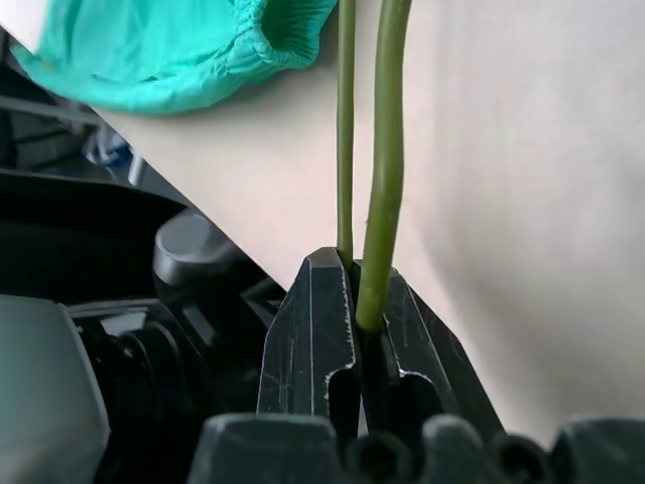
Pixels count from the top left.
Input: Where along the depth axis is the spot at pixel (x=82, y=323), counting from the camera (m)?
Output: 0.284 m or so.
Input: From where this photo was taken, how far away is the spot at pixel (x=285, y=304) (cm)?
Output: I'd estimate 7.1 cm.
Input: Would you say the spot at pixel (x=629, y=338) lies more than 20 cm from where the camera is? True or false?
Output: false
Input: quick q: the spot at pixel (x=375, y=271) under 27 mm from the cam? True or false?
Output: false
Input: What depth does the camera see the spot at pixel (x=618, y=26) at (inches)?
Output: 4.0 in, roughly.
